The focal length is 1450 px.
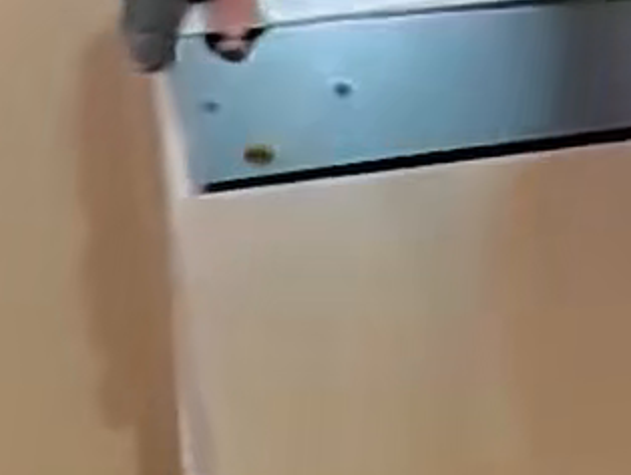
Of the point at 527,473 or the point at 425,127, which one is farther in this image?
the point at 425,127

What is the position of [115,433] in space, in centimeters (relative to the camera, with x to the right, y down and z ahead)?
(-10.1, 9.9, 74.3)

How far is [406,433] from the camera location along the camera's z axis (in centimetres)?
60.2

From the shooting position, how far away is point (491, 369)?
0.616m

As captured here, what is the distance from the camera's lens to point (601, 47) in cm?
74.4

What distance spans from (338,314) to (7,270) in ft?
0.750

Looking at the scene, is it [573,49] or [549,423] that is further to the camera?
[573,49]

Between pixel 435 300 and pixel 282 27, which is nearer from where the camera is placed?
pixel 435 300

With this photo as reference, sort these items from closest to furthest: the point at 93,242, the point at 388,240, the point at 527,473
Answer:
the point at 527,473, the point at 388,240, the point at 93,242

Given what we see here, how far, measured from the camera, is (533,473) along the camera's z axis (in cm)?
58.7

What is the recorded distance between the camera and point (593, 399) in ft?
1.985

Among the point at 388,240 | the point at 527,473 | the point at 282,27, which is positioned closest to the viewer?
the point at 527,473

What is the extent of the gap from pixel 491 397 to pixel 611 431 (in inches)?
2.05

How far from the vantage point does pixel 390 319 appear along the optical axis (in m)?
0.633

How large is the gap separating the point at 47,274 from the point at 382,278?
22.5 centimetres

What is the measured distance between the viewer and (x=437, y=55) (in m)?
0.723

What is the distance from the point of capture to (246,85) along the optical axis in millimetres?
705

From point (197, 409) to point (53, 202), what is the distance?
0.703ft

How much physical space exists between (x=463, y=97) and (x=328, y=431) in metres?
0.193

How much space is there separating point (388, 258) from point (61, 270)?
0.725 feet

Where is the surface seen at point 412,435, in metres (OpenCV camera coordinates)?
(0.041, 0.082, 0.601)

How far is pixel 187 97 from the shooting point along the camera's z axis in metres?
0.708

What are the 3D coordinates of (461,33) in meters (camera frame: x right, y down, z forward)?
(0.074, -0.104, 0.734)
